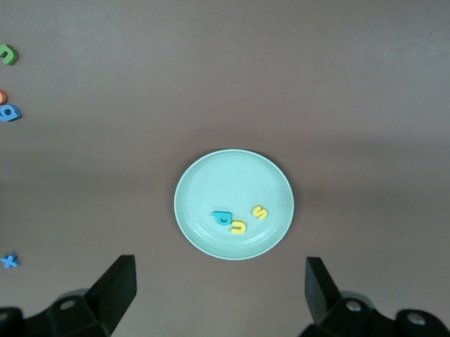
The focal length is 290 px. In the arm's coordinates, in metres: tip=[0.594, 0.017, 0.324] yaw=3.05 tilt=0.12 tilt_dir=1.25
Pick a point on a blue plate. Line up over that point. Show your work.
Blue plate: pixel (233, 180)
Where the gripper would land: (238, 152)
Error right in the picture ~ -0.010 m
Error up in the picture ~ -0.054 m
Picture right, in the arm's axes = (cos(yaw), sin(yaw)) = (cos(3.05), sin(3.05)) = (-0.996, 0.091)
Picture up, in the arm's axes = (-sin(yaw), cos(yaw)) = (-0.091, -0.996)
Move = error right * picture right + error up * picture up = -0.010 * (-0.996, 0.091) + (-0.054) * (-0.091, -0.996) = (0.015, 0.053) m
New position = tip + move = (0.594, 0.017) + (0.015, 0.053) = (0.609, 0.070) m
Length of the move = sqrt(0.015**2 + 0.053**2) = 0.055 m
Lined up before the move (within 0.02 m)? 0.055 >= 0.02, so no
